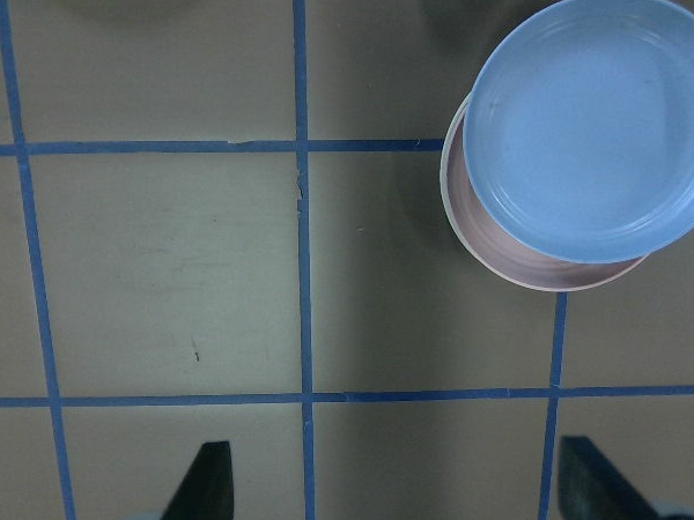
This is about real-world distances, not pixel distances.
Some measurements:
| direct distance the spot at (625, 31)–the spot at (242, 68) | 30.2 cm |
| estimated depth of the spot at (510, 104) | 41.9 cm |
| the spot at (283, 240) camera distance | 48.6 cm |
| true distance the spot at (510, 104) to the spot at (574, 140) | 6.1 cm |
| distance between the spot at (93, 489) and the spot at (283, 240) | 32.1 cm |
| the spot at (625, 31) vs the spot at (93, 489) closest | the spot at (625, 31) |
